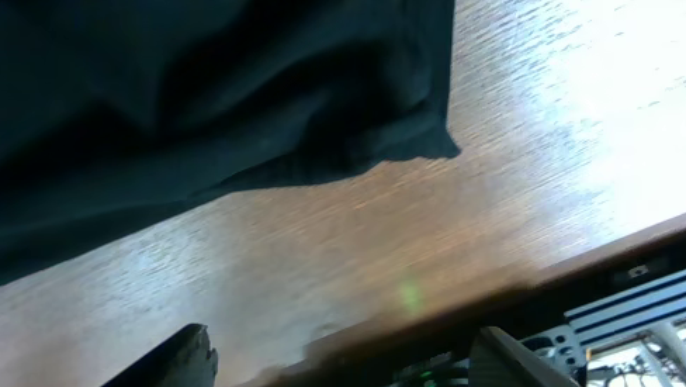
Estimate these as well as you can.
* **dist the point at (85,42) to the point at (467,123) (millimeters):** 161
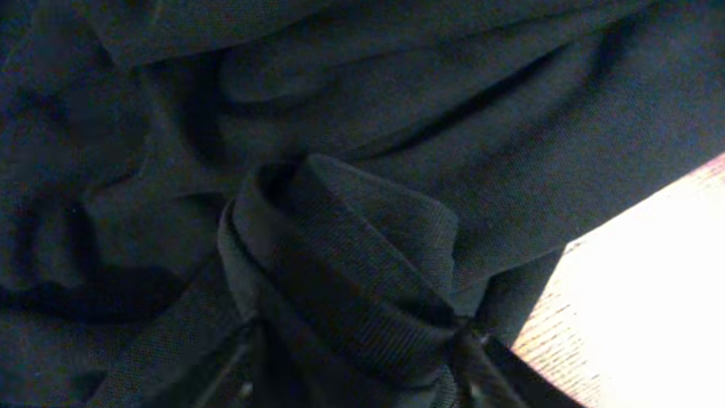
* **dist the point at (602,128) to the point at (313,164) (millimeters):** 98
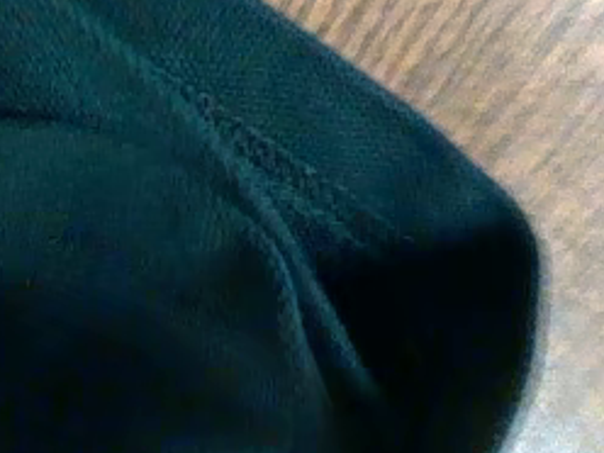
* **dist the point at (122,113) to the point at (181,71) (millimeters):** 9
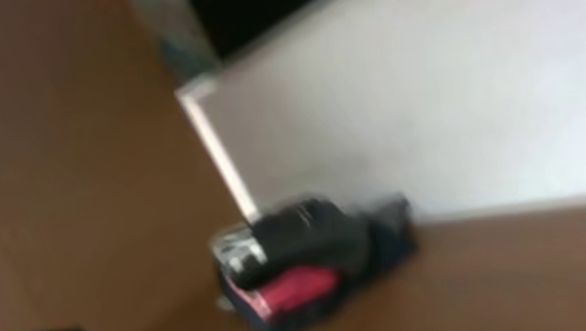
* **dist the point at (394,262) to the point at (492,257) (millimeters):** 162
